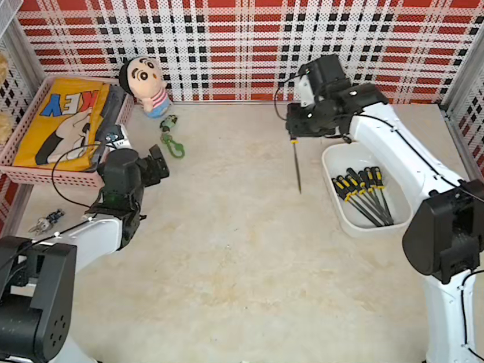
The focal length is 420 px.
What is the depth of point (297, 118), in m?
0.848
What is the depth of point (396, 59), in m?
1.181
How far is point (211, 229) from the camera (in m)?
0.987
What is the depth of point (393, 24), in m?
1.090
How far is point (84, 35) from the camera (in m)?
1.101
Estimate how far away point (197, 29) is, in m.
1.101
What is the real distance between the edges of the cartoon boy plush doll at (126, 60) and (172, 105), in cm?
17.4
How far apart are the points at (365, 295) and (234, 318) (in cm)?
27.7
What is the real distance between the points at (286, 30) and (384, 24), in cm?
25.0
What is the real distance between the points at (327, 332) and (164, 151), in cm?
59.1
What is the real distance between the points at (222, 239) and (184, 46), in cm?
52.4
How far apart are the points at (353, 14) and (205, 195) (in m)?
0.586
